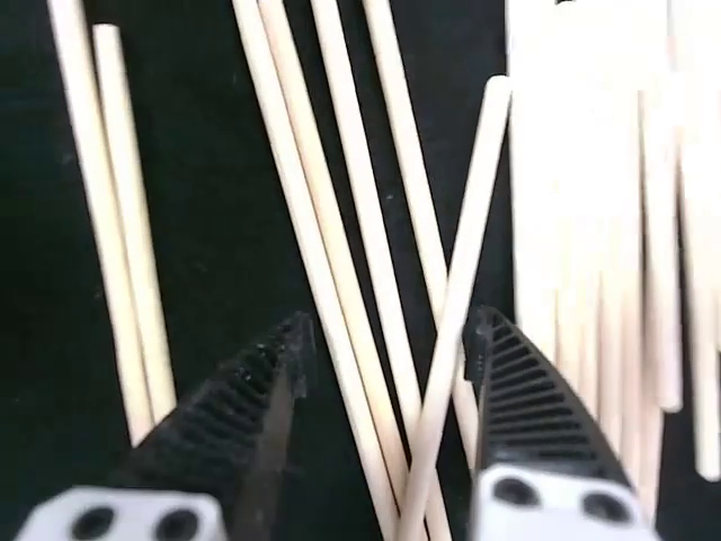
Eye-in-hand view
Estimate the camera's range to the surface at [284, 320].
approx. 12.9 centimetres
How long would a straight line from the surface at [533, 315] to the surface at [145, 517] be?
approx. 9.9 centimetres
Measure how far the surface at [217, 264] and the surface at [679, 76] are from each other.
approx. 12.4 centimetres
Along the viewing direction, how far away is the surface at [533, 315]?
approx. 13.3 centimetres
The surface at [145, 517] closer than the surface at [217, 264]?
yes
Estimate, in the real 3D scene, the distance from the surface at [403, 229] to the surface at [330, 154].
approx. 2.6 centimetres
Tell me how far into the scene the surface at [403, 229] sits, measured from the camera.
approx. 13.0 centimetres
